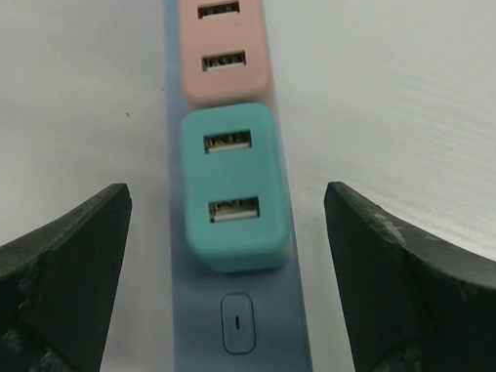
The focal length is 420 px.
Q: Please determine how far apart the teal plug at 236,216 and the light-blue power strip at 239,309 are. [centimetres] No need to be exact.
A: 5
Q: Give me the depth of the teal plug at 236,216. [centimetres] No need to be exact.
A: 10
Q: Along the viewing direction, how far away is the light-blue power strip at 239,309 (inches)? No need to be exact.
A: 5
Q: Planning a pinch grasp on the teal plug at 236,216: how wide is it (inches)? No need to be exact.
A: 1
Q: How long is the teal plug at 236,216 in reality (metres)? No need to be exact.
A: 0.04
